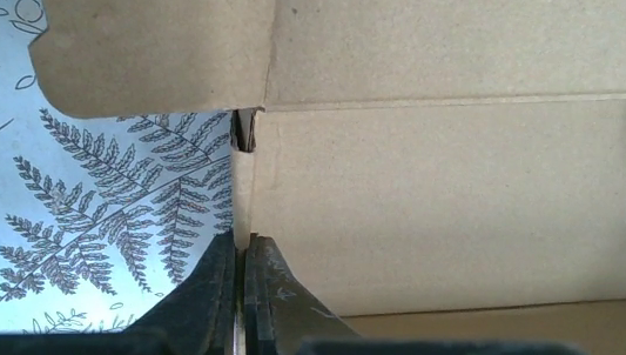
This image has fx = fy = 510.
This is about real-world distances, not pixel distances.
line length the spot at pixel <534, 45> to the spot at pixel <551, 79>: 1.0cm
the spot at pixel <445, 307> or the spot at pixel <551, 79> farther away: the spot at pixel <445, 307>
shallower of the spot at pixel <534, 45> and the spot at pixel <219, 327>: the spot at pixel <219, 327>
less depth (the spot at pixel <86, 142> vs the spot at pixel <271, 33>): the spot at pixel <271, 33>
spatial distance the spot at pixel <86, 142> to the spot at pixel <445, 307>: 15.5cm
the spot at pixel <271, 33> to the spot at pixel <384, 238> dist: 11.8cm
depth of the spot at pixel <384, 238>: 19.6cm
